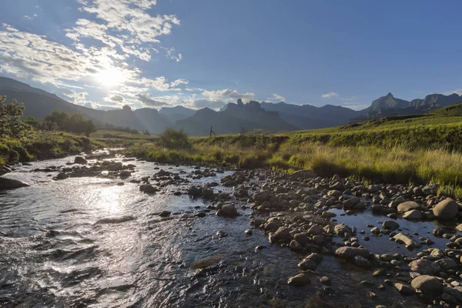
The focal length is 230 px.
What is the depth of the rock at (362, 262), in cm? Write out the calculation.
Endpoints: (354, 257), (370, 267)
Real size: about 40.0 cm
Apparent size = sqrt((370 - 354)^2 + (267 - 257)^2) = 19 px
Depth = focal length * real size / apparent size = 230 * 40.0 / 19 = 484.2 cm
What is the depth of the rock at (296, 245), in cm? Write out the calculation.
Endpoints: (289, 247), (302, 247)
Real size: about 32.4 cm
Apparent size = 302 - 289 = 13 px
Depth = focal length * real size / apparent size = 230 * 32.4 / 13 = 573.2 cm
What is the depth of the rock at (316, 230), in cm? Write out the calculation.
Endpoints: (307, 231), (323, 231)
Real size: about 42.7 cm
Apparent size = 323 - 307 = 16 px
Depth = focal length * real size / apparent size = 230 * 42.7 / 16 = 613.8 cm
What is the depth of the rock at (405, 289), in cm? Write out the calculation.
Endpoints: (394, 285), (415, 292)
Real size: about 37.3 cm
Apparent size = sqrt((415 - 394)^2 + (292 - 285)^2) = 22 px
Depth = focal length * real size / apparent size = 230 * 37.3 / 22 = 390.0 cm
